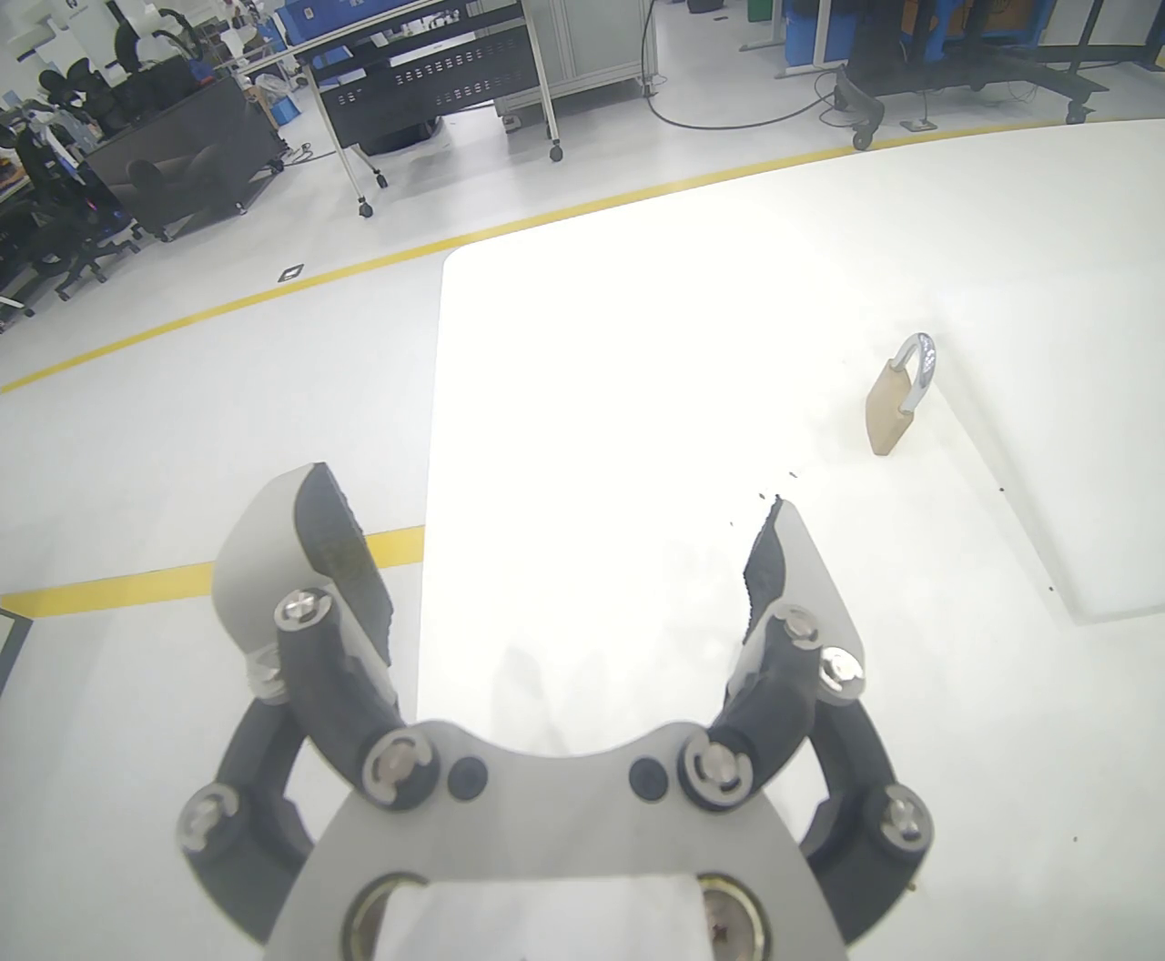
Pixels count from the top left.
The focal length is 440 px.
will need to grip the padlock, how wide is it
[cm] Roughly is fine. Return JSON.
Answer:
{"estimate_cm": 3}
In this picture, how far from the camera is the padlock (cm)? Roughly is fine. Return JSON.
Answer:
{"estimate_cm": 26}
